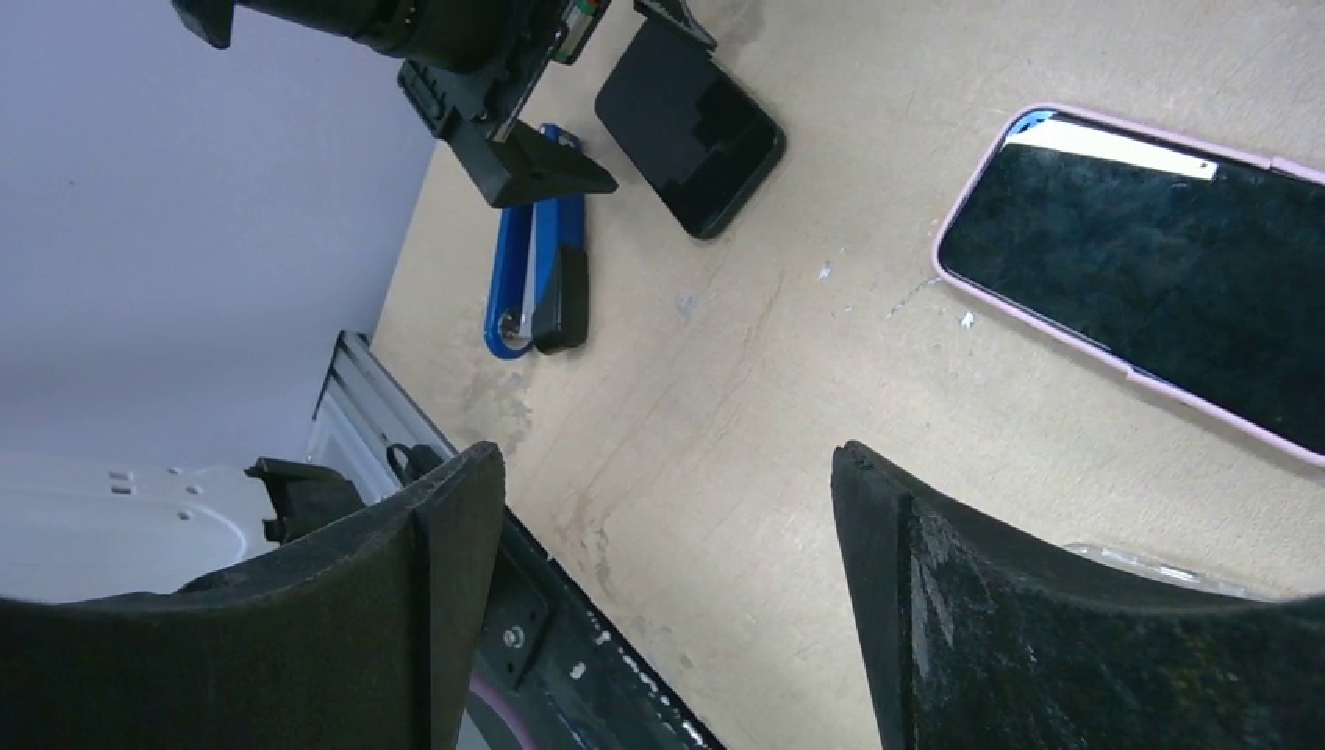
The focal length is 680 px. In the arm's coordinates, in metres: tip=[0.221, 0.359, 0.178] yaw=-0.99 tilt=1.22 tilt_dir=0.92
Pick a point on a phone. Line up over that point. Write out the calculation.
Phone: pixel (1133, 235)
Where the gripper would land: (948, 481)
Error right in the picture ≈ 0.074 m
Error up in the picture ≈ 0.080 m
Picture right, in the arm's axes = (cos(yaw), sin(yaw)) = (cos(-0.99), sin(-0.99)) = (0.549, -0.836)
Picture up, in the arm's axes = (-sin(yaw), cos(yaw)) = (0.836, 0.549)
Move = error right * picture right + error up * picture up = 0.074 * (0.549, -0.836) + 0.080 * (0.836, 0.549) = (0.108, -0.018) m
Target = tip + move = (0.221, 0.359) + (0.108, -0.018) = (0.329, 0.341) m
Distance to move = sqrt(0.108^2 + (-0.018)^2) = 0.109 m
Lined up already (within 0.02 m)? 0.109 >= 0.02, so no
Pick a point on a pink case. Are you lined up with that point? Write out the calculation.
Pink case: pixel (1282, 164)
Where the gripper would land: (948, 481)
Error right in the picture ≈ 0.113 m
Error up in the picture ≈ 0.092 m
Picture right, in the arm's axes = (cos(yaw), sin(yaw)) = (cos(-0.99), sin(-0.99)) = (0.549, -0.836)
Picture up, in the arm's axes = (-sin(yaw), cos(yaw)) = (0.836, 0.549)
Move = error right * picture right + error up * picture up = 0.113 * (0.549, -0.836) + 0.092 * (0.836, 0.549) = (0.139, -0.044) m
Target = tip + move = (0.221, 0.359) + (0.139, -0.044) = (0.360, 0.315) m
Distance to move = sqrt(0.139^2 + (-0.044)^2) = 0.146 m
Lined up (within 0.02 m)? 0.146 >= 0.02, so no
